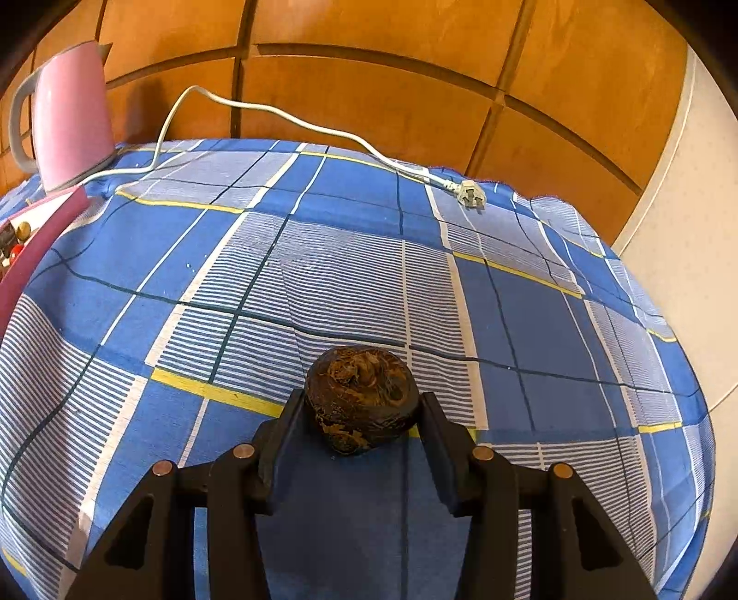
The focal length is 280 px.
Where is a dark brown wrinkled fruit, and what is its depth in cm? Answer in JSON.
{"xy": [362, 399], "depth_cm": 10.1}
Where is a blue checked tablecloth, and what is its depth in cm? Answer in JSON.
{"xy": [346, 276], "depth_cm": 18.2}
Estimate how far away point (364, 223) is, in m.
0.23
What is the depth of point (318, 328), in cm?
15.0
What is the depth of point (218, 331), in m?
0.14
